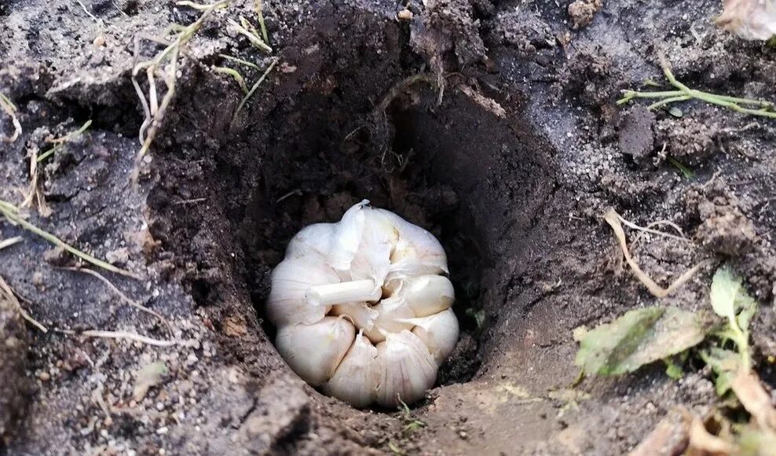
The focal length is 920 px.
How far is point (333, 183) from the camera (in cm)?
31.3
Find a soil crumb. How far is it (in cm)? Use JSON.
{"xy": [637, 132], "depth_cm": 26.7}
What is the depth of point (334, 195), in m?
0.31
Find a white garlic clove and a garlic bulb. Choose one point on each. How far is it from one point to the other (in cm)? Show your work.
White garlic clove: at (316, 347), depth ≈ 27.5 cm
Garlic bulb: at (364, 307), depth ≈ 28.1 cm
Offset in the image plane ≈ 1.8 cm
Depth offset = 28.1 - 27.5 = 0.6 cm
Distance = √(offset in the image plane² + depth offset²) = √(1.8² + 0.6²) = 1.9 cm
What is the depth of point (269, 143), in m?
0.29
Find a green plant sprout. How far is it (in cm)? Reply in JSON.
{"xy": [254, 89], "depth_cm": 27.3}
